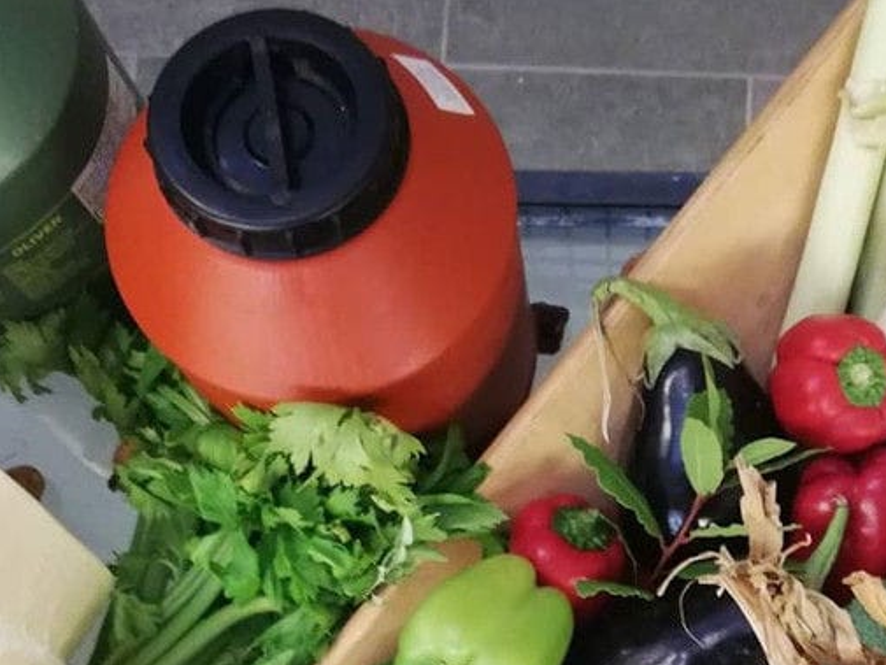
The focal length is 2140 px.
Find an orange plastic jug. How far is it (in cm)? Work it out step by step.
Position in the image: (323, 225)
Edges: (155, 85), (523, 393)
Size in the image = sqrt((523 - 155)^2 + (393 - 85)^2) = 480 px
Physical size: about 23.7 cm
Distance = focal length * physical size / size in the image = 2140 * 23.7 / 480 = 105.7 cm
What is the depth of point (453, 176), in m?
1.076
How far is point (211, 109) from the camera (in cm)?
102.7
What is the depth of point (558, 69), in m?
1.643
